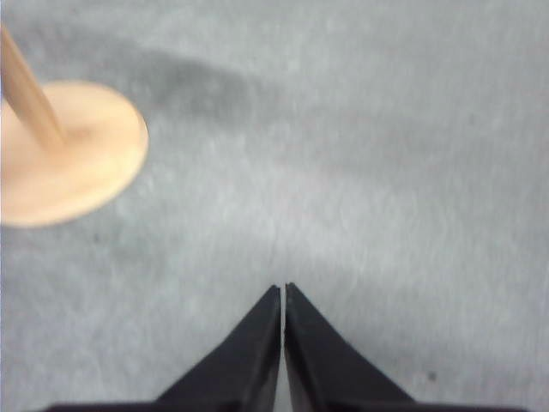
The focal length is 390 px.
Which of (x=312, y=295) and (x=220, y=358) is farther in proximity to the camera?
(x=312, y=295)

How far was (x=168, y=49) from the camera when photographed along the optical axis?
422 mm

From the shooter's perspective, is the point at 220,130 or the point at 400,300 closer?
the point at 400,300

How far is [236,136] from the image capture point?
35.2 centimetres

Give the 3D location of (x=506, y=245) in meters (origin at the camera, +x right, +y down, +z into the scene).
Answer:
(0.171, 0.031, 0.298)

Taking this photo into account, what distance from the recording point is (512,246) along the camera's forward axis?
11.69 inches

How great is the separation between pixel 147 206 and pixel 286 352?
0.23 meters

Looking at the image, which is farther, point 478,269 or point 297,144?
point 297,144

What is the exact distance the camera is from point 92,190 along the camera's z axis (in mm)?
302

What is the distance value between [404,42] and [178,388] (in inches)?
18.16

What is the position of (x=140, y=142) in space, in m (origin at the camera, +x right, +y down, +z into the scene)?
(-0.120, -0.053, 0.331)

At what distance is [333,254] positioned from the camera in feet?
0.94

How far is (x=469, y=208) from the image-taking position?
316 mm

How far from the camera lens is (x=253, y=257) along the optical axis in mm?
284

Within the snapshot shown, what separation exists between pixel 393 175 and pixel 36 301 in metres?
0.28

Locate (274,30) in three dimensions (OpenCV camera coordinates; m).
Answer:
(-0.008, -0.201, 0.450)

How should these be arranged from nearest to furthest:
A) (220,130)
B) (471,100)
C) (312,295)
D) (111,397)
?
(111,397) → (312,295) → (220,130) → (471,100)

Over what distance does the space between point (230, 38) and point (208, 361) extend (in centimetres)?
42.2

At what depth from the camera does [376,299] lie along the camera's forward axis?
269 mm

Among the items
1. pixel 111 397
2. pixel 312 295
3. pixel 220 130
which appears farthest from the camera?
pixel 220 130

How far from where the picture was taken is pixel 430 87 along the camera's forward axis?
401 millimetres

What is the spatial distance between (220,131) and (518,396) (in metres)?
0.30

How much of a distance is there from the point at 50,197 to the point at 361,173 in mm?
248
